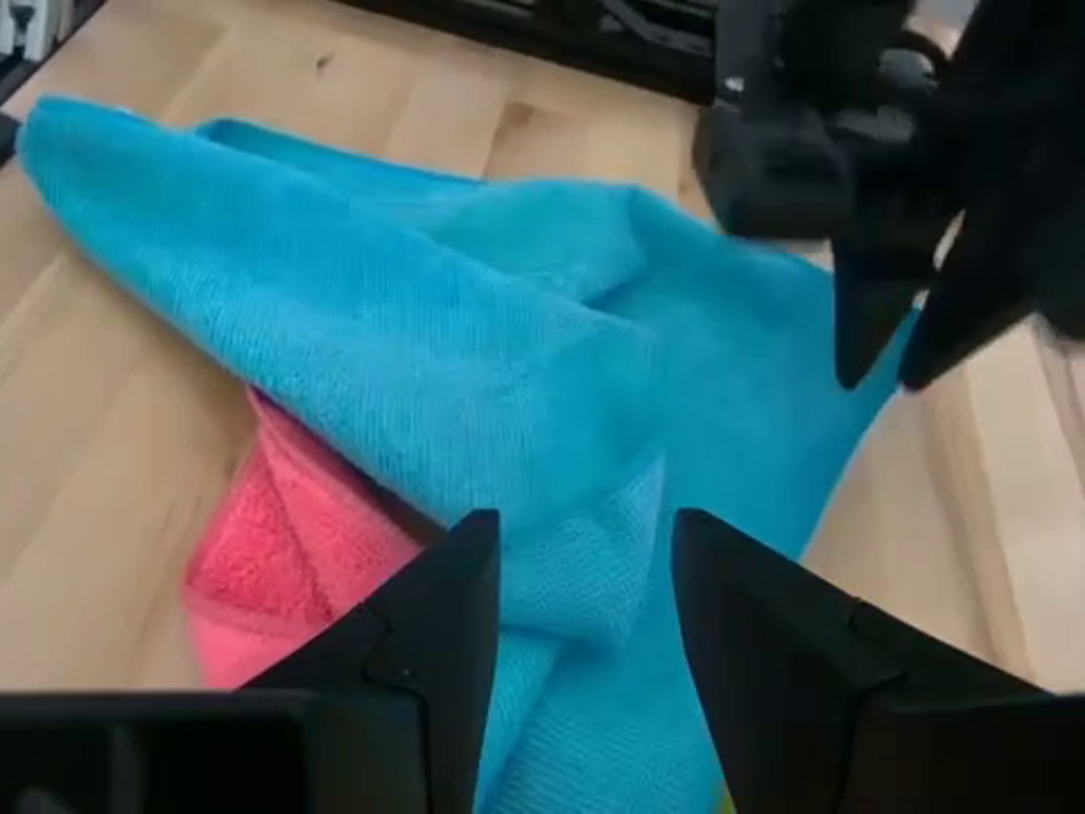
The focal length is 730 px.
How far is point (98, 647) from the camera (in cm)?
19.9
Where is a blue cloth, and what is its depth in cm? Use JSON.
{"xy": [550, 353], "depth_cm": 24.2}
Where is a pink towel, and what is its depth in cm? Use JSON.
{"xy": [299, 550], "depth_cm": 21.4}
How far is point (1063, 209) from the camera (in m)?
0.181
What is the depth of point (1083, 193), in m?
0.175
